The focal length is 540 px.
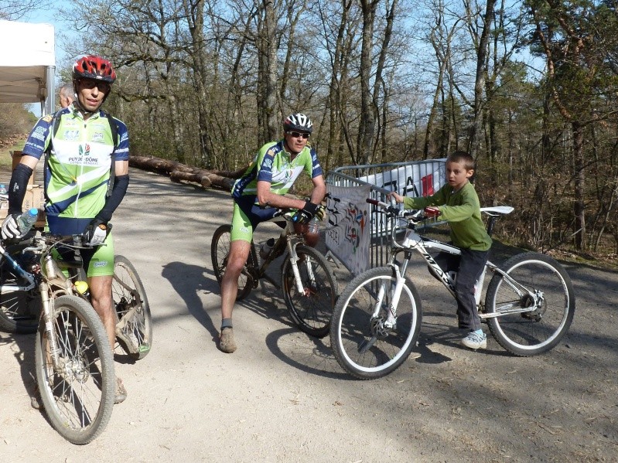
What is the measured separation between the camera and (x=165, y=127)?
81.6ft

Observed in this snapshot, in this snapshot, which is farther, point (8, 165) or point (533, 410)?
point (8, 165)

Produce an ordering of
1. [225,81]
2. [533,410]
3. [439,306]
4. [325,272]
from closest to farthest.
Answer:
[533,410] < [325,272] < [439,306] < [225,81]

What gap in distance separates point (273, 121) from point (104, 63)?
1242cm

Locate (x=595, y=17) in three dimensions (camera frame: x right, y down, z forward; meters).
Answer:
(5.00, -3.74, 9.47)

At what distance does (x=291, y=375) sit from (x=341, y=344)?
561mm

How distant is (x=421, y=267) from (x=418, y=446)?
419 cm

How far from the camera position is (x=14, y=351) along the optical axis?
4.28 meters

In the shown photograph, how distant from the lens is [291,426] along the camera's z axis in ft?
11.2

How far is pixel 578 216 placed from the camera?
1136 cm

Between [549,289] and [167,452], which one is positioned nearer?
[167,452]

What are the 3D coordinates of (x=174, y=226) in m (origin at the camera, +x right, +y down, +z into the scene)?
(-2.27, -0.09, 9.17)

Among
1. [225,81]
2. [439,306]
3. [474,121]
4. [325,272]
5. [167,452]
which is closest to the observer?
[167,452]

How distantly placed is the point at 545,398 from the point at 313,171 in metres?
2.61

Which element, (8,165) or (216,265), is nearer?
(216,265)

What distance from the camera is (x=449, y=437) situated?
3.32 m

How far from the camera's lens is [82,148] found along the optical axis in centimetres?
341

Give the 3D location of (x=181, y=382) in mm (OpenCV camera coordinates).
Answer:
(-922, 1095, 3925)

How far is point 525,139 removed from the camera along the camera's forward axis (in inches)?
584

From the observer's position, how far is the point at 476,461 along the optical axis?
3.08 metres

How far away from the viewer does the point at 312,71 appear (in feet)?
87.8

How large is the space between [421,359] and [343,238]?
202 cm

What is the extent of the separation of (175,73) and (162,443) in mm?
24098
